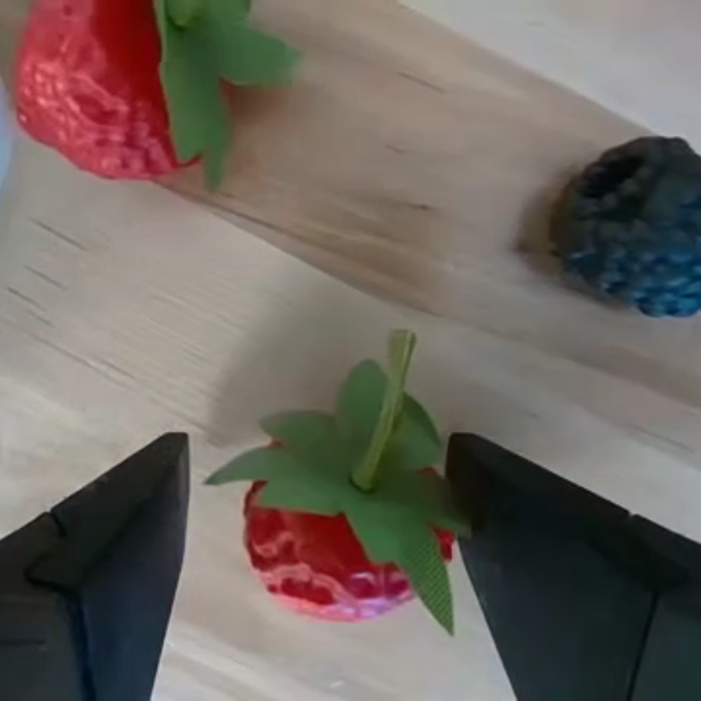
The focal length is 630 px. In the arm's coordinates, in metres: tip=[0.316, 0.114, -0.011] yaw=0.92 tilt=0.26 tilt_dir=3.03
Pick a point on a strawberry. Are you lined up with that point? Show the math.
Strawberry: at (341, 511)
Where the gripper would land: (332, 466)
Error right in the picture ≈ 0.003 m
Error up in the picture ≈ -0.002 m
Picture right, in the arm's axes = (cos(yaw), sin(yaw)) = (cos(0.92), sin(0.92)) = (0.606, 0.796)
Picture up, in the arm's axes = (-sin(yaw), cos(yaw)) = (-0.796, 0.606)
Move = error right × picture right + error up × picture up = 0.003 × (0.606, 0.796) + (-0.002) × (-0.796, 0.606) = (0.003, 0.001) m
New position = tip + move = (0.316, 0.114) + (0.003, 0.001) = (0.319, 0.115) m
Length of the move = √(0.003² + 0.001²) = 0.003 m
Lined up (within 0.02 m)? 0.003 < 0.02, so yes
